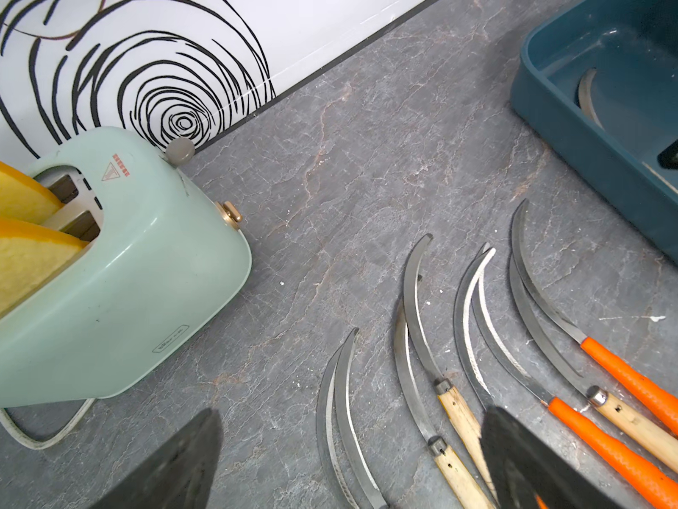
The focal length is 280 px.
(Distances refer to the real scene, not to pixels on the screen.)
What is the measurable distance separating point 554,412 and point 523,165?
10.78 inches

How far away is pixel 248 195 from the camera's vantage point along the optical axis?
39.9 cm

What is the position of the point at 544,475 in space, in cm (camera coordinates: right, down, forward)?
(4.8, 4.9, 6.4)

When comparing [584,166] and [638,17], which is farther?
[638,17]

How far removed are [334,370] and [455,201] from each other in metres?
0.245

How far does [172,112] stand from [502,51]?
19.58 inches

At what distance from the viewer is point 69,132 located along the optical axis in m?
0.367

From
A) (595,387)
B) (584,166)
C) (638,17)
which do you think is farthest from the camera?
(638,17)

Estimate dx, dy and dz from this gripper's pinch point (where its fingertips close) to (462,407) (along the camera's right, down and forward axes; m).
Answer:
(0.117, 0.089, 0.178)

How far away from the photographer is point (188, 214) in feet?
0.784

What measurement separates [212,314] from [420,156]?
32.3cm

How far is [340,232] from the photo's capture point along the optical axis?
366 mm

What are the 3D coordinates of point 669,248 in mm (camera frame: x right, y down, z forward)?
(356, -6, 290)

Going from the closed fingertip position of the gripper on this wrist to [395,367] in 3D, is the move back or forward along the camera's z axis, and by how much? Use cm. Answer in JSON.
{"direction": "forward", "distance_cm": 21.4}

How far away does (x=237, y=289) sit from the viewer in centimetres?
33.3

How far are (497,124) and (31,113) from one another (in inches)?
22.42

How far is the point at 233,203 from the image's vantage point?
0.398 metres

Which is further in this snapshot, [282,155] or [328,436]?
[282,155]

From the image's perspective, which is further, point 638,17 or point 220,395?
point 638,17

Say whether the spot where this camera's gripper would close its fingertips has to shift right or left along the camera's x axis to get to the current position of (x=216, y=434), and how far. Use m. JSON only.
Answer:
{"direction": "left", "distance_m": 0.043}

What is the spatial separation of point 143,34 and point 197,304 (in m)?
0.301

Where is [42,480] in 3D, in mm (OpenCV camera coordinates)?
(-319, 228, 318)

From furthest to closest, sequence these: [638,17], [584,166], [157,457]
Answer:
[638,17]
[584,166]
[157,457]

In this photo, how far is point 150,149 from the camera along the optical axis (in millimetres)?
238

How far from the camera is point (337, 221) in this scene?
0.371 m

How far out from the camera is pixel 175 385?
0.331 meters

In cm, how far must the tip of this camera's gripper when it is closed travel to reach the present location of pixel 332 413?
23.2
